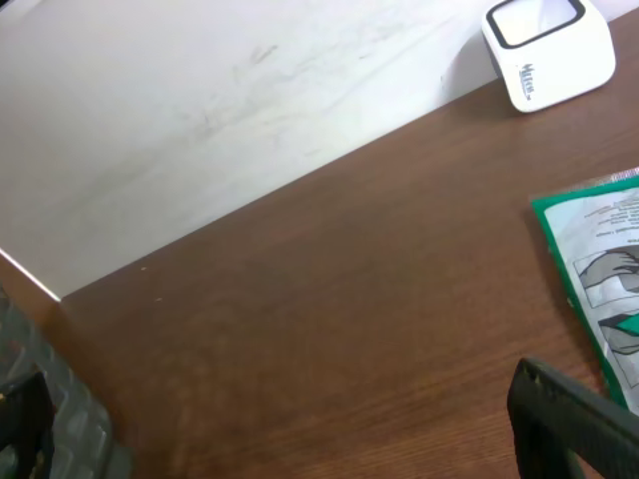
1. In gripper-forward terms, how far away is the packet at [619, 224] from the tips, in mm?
171 mm.
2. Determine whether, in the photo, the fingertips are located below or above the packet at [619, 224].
Below.
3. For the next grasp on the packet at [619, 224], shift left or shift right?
Right.
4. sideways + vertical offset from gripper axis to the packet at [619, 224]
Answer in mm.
215 mm right, then 35 mm down.
